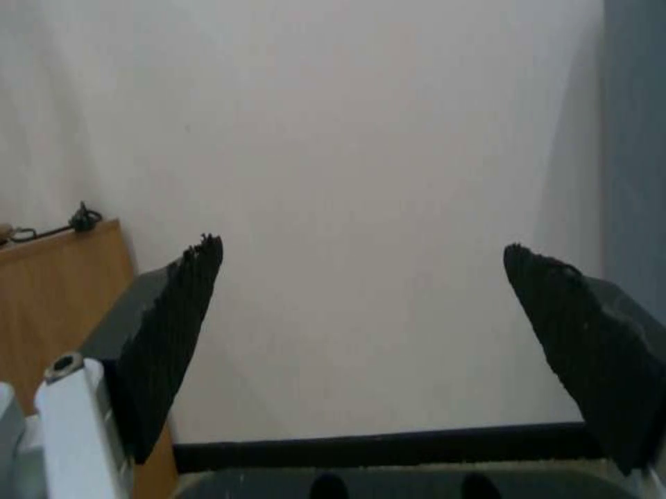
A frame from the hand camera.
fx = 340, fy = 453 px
Out of the spot at (312,345) and the spot at (442,208), the one further from the camera is the spot at (312,345).
The distance between the lens and the spot at (329,156) is 570mm.
Seen from the camera, of the spot at (528,202) and the spot at (266,190) the further one is the spot at (266,190).
The direct distance between the spot at (442,208) and the spot at (284,76) works out to 309mm.
Along the camera's viewing axis, the spot at (232,131) is 595mm out.
The camera depth at the spot at (284,76) is 562mm.
